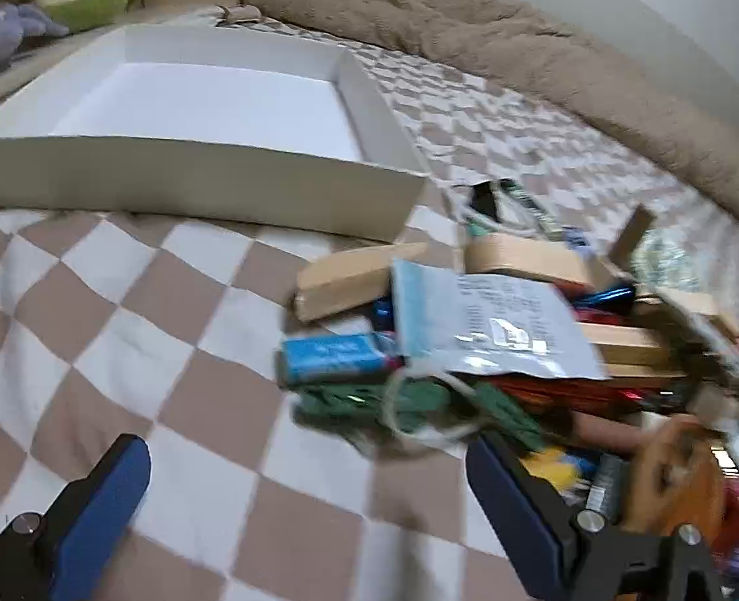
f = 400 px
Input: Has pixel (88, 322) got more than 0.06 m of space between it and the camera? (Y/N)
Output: Y
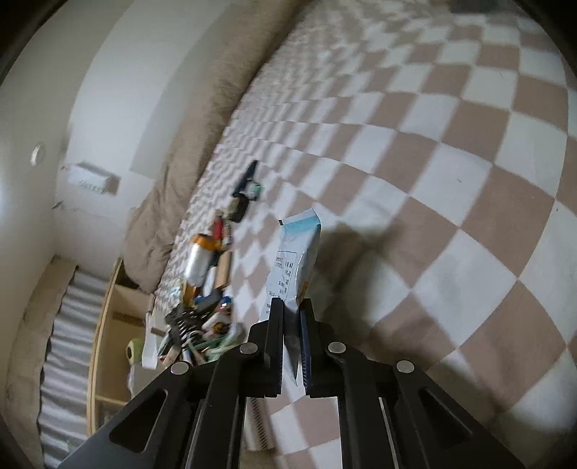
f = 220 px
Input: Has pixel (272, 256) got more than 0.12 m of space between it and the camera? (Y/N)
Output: Y
